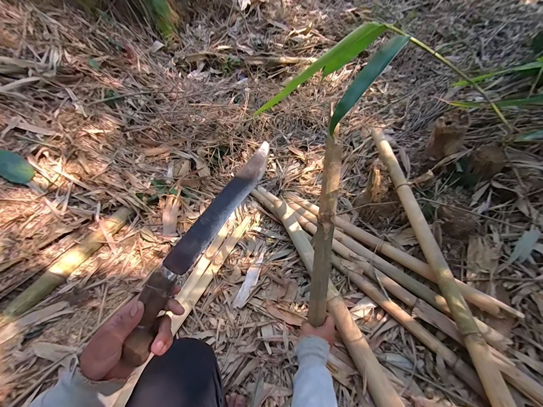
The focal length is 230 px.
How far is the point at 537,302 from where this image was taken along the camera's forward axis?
0.698 metres

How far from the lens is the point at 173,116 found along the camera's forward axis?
4.759ft

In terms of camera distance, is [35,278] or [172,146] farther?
[172,146]

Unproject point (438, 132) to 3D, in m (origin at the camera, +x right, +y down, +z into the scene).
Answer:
(0.712, -0.301, 0.995)

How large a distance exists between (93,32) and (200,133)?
3.642 feet

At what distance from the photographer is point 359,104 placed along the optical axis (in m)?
1.940

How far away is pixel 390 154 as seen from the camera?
40.89 inches

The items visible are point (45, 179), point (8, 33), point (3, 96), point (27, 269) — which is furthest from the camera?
point (8, 33)

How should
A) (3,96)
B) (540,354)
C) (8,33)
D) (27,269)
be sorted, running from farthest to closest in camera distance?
1. (8,33)
2. (3,96)
3. (27,269)
4. (540,354)

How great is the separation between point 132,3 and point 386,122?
2209 mm

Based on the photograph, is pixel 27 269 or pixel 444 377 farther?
pixel 27 269

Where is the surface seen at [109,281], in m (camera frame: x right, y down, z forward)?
(-0.650, 0.312, 0.937)

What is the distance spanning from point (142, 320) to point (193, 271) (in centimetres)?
68.8

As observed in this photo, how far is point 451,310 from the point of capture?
0.687m

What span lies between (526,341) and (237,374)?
2.779 feet

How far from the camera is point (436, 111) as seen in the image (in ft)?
4.905

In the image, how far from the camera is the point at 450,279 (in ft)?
2.307

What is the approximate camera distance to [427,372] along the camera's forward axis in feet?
2.212

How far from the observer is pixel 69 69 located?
1339 millimetres

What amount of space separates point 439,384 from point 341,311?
31.4 centimetres

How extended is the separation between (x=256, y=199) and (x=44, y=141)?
1037mm

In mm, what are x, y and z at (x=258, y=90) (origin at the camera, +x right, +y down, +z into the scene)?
(-99, -879, 1815)

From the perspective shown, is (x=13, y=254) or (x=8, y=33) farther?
(x=8, y=33)
